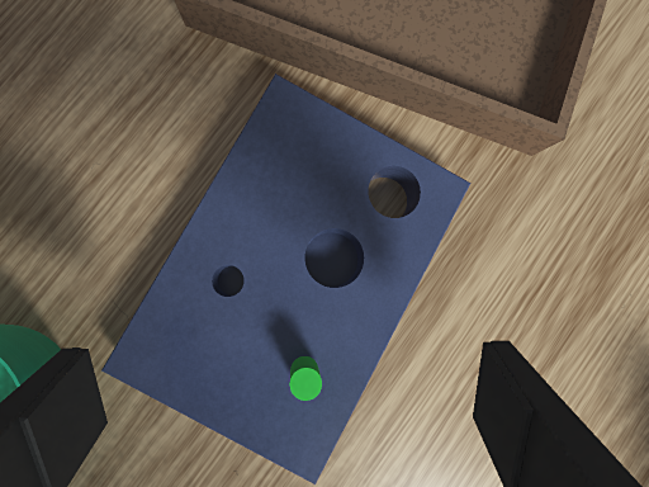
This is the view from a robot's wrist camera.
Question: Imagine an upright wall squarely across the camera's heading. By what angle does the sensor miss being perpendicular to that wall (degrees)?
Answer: 6

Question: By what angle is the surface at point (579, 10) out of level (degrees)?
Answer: 90

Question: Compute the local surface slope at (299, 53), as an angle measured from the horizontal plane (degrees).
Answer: 90

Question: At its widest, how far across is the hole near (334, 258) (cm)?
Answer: 2.1

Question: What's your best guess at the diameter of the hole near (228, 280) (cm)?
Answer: 1.1

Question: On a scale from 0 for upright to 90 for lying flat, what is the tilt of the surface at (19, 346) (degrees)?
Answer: 2

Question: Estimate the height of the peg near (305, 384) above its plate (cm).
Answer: 1.8

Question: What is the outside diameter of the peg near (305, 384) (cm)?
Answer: 1.0

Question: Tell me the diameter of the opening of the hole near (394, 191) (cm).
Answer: 1.9

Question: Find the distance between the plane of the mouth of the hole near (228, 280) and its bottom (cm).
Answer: 1.1

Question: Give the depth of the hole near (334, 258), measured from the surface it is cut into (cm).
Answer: 1.5

